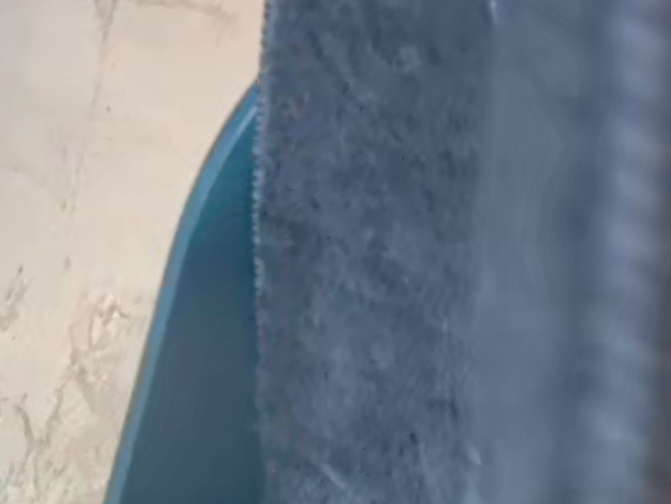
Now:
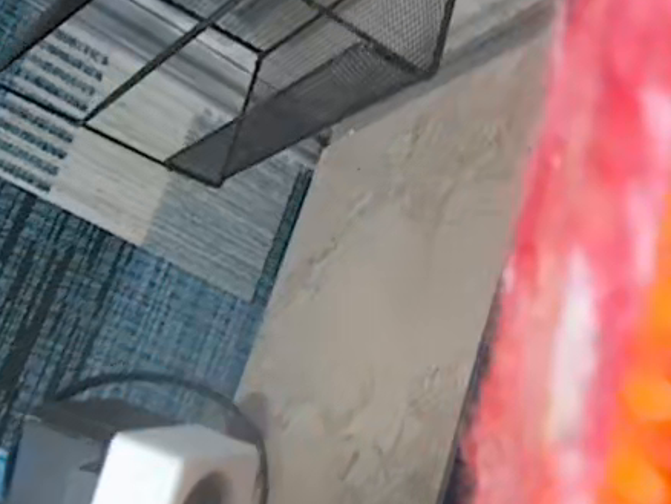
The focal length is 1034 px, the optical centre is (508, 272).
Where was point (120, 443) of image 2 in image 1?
moved
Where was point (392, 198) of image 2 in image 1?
out of view
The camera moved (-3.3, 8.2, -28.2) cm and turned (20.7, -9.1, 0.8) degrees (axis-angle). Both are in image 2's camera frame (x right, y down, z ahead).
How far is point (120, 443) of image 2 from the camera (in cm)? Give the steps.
Match in image 1: it moved, so can't triangulate
Estimated depth ~ 23.2 cm
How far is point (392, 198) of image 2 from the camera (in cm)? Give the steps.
Match in image 1: out of view, so can't triangulate
Estimated depth ~ 77.0 cm
